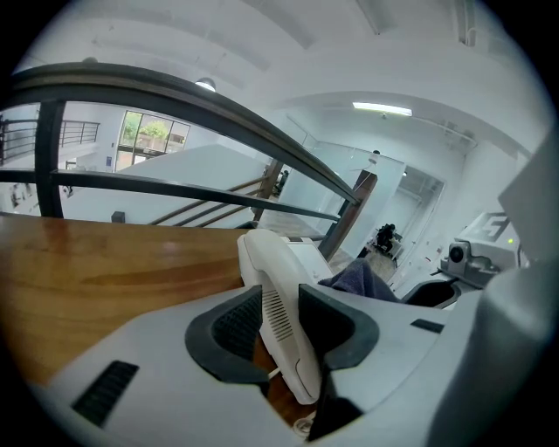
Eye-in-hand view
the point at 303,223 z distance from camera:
403.0 cm.
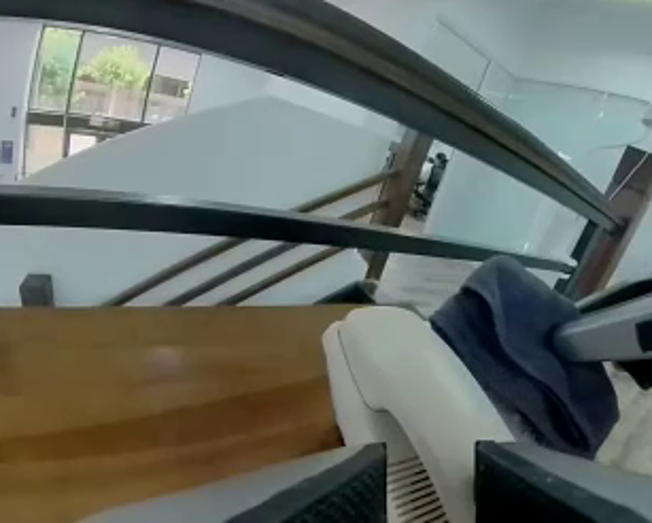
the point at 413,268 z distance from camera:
337.0 cm.
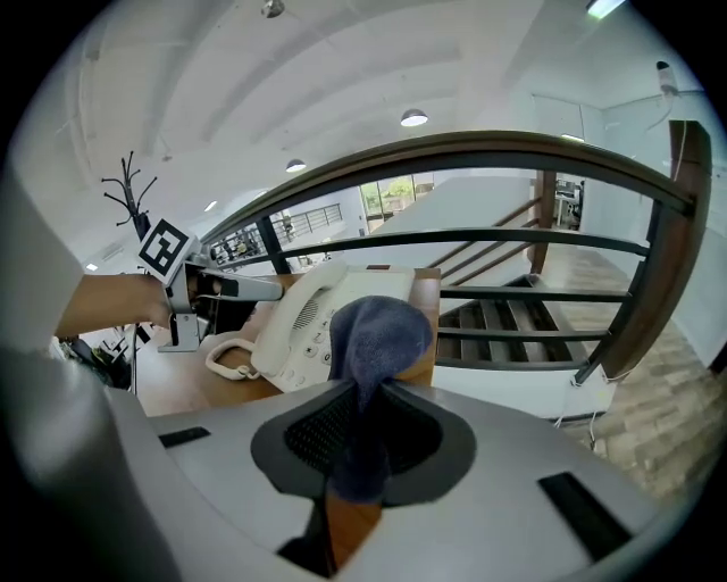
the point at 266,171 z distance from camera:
513.0 cm.
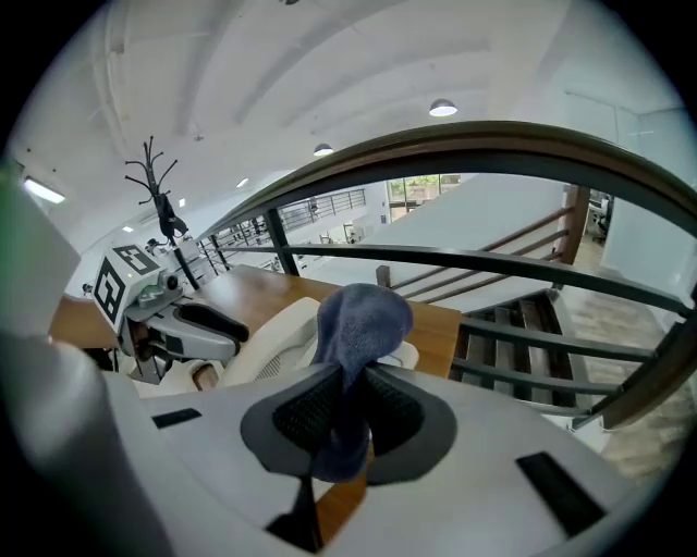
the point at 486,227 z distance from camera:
137.4 cm.
